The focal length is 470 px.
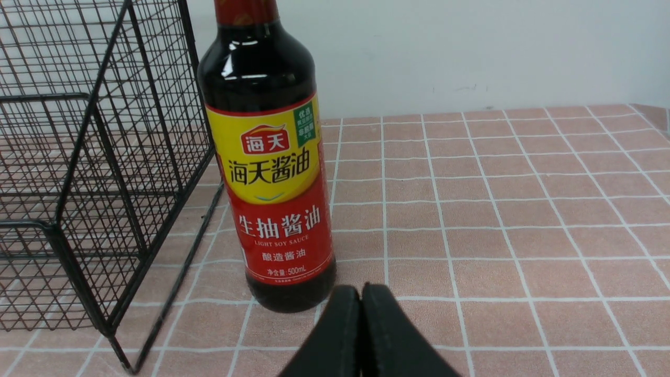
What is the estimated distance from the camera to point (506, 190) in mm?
439

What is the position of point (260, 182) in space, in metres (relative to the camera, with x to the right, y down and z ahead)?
(-0.039, -0.003, 0.254)

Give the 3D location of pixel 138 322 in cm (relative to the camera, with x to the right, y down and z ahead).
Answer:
(-13.4, 9.2, 32.7)

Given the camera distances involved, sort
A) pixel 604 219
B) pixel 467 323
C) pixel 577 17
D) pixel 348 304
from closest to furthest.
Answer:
1. pixel 348 304
2. pixel 467 323
3. pixel 604 219
4. pixel 577 17

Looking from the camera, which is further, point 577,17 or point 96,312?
point 577,17

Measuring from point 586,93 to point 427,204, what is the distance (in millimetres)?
295

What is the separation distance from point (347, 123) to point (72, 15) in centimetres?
32.2

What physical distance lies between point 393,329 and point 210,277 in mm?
292

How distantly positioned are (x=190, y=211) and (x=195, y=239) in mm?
45

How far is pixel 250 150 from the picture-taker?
241mm

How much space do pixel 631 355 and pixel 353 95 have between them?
0.41m

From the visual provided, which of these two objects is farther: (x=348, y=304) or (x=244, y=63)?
(x=244, y=63)

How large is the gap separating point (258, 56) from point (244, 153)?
0.160ft

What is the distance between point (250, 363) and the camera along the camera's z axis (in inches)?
11.49

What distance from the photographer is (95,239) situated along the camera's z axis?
0.41 m

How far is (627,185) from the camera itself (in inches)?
16.92

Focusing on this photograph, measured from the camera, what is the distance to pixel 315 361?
0.261ft

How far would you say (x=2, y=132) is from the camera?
57.8 cm

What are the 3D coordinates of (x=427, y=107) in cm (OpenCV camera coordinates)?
(11.6, -10.2, 59.7)

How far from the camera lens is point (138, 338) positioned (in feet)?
1.03

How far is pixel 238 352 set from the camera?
30.0 cm

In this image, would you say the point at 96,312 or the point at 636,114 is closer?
the point at 96,312

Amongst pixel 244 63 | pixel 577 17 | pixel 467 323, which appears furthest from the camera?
pixel 577 17
